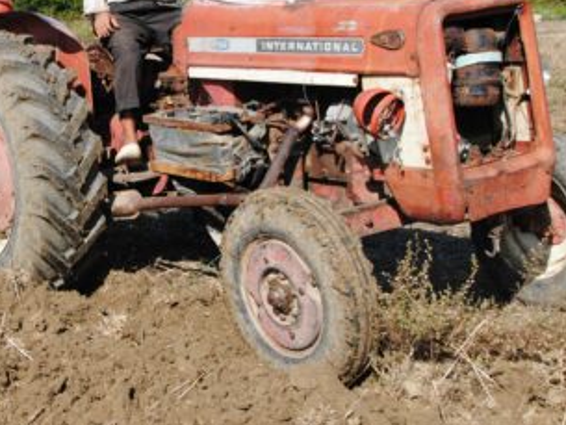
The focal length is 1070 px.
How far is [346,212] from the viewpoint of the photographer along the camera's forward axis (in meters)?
4.32

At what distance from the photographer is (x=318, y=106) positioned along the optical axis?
463cm

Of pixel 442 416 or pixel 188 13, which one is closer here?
pixel 442 416

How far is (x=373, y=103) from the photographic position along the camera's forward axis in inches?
167

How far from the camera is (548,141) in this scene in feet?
14.9

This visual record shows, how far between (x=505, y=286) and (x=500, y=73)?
1.17m

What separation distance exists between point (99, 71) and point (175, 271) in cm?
113

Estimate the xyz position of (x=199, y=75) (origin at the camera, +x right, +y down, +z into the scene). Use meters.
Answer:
(-0.39, -0.64, 4.99)

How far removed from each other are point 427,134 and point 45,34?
222 cm

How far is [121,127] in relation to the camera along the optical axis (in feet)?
17.1

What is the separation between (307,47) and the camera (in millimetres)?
4448

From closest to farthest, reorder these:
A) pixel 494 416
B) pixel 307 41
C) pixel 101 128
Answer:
pixel 494 416, pixel 307 41, pixel 101 128

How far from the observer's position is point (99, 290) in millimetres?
5223

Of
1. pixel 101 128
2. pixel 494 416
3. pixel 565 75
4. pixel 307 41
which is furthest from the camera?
pixel 565 75

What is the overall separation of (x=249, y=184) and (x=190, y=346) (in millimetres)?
831

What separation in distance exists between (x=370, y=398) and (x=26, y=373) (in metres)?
1.32

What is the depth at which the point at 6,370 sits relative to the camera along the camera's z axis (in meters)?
4.12

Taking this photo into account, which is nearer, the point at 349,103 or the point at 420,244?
the point at 349,103

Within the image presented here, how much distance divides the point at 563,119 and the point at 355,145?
6201mm

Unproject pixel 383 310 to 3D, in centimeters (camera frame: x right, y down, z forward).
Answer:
(36, 36, 404)

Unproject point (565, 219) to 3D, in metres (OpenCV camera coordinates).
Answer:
(1.23, 0.03, 4.91)

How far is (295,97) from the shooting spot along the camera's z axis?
4745mm

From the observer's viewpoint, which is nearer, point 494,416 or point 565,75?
point 494,416
